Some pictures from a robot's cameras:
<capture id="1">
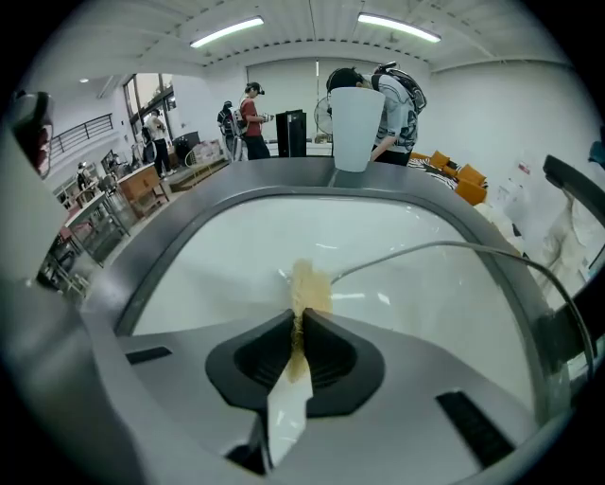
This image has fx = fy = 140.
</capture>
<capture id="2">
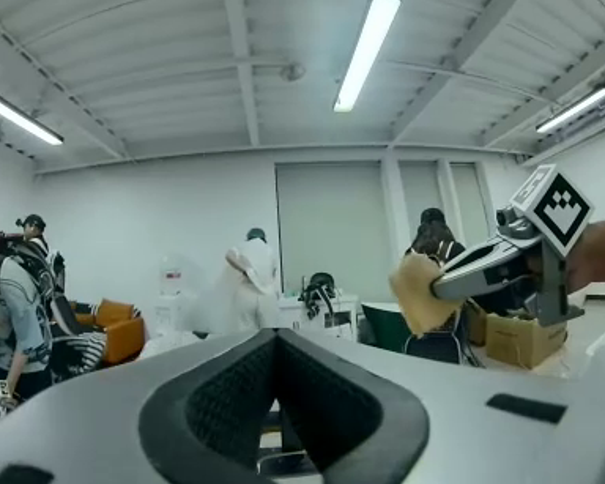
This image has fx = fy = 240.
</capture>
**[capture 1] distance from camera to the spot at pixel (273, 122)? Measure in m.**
approximately 3.06 m

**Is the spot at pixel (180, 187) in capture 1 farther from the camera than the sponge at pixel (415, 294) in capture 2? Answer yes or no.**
yes

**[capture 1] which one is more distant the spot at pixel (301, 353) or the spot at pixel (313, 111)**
the spot at pixel (313, 111)

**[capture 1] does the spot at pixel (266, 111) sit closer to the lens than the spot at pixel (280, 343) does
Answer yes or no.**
no

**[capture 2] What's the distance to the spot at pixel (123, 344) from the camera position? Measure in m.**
approximately 2.20 m

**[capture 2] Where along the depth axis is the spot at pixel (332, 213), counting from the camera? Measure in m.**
approximately 3.24 m

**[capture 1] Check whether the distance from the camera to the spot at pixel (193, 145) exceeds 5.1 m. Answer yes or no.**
no

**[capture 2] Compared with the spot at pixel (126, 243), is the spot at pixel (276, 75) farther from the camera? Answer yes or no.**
no

